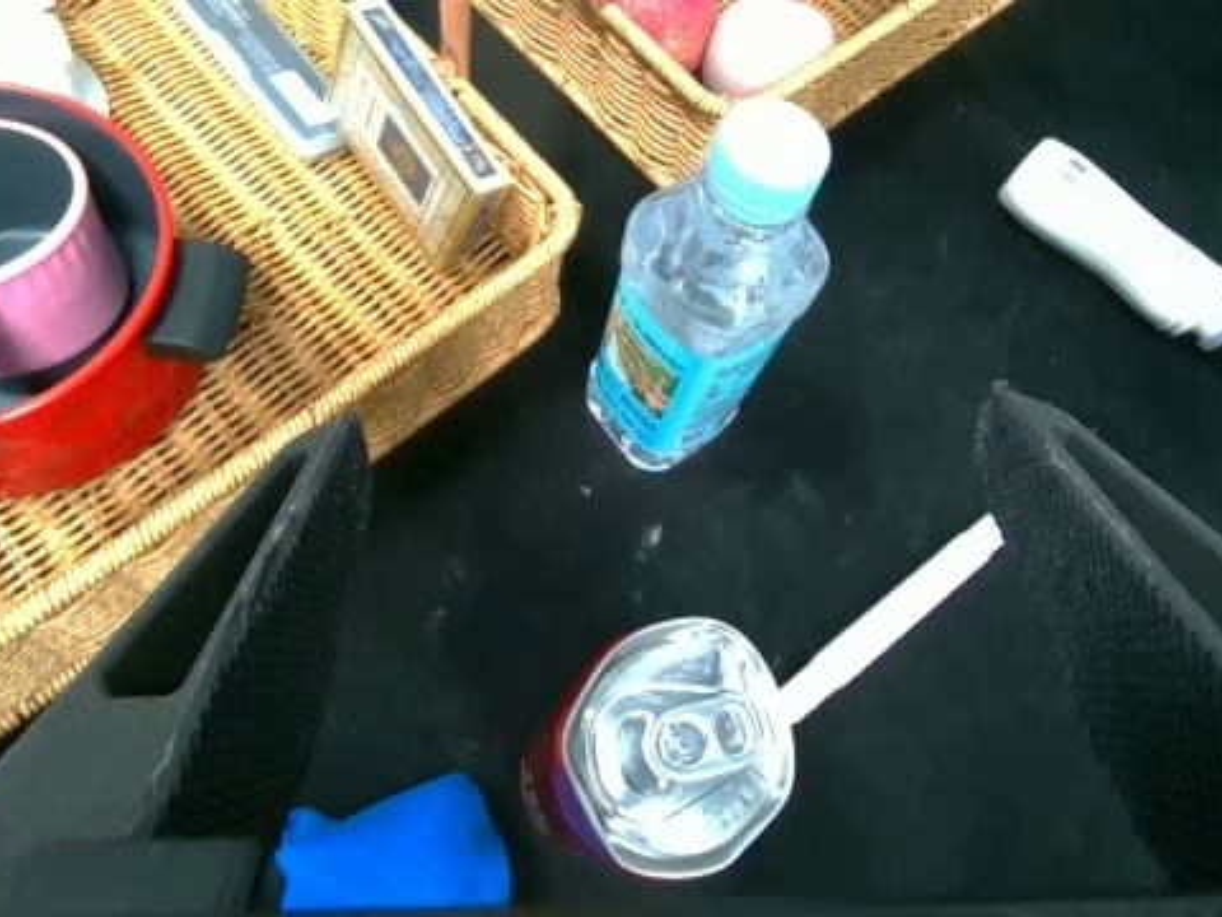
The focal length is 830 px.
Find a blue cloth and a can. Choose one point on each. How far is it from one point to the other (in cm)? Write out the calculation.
Blue cloth: pixel (413, 854), depth ~ 25.5 cm
Can: pixel (658, 767), depth ~ 17.7 cm
Difference across the image ~ 9.1 cm
Depth difference = 25.5 - 17.7 = 7.8 cm
Total distance = sqrt(difference across the image**2 + depth difference**2) = sqrt(9.1**2 + 7.8**2) = 12.0 cm
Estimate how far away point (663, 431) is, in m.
0.330
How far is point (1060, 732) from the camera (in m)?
0.350
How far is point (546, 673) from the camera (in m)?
0.327
